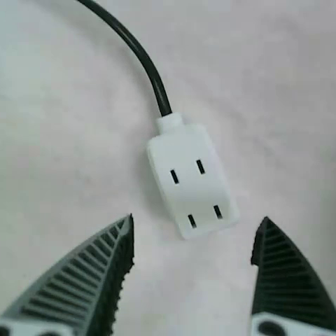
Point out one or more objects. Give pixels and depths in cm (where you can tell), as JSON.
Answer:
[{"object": "black cord", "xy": [133, 43]}, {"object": "white table", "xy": [12, 140], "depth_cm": 15.6}, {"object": "white outlet socket", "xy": [192, 178], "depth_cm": 13.7}]

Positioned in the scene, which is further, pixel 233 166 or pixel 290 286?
pixel 233 166

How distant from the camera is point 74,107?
152mm

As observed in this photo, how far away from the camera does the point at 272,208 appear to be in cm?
15.9

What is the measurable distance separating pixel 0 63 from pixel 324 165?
0.162 m

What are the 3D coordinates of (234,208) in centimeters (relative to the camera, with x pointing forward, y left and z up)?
(14.0, -2.9, -1.8)

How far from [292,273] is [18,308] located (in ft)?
0.253

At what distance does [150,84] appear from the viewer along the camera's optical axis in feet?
0.487

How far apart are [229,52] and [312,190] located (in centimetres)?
7.6

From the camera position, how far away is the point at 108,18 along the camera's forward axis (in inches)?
5.20

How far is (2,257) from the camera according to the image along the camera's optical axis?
171 mm

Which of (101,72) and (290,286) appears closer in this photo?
(290,286)

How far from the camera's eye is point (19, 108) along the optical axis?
0.153 metres

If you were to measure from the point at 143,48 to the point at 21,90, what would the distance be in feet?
0.207

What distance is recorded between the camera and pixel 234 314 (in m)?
0.174

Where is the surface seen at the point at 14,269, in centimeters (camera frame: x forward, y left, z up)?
(17.2, 8.5, -5.7)

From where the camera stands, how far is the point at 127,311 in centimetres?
17.6
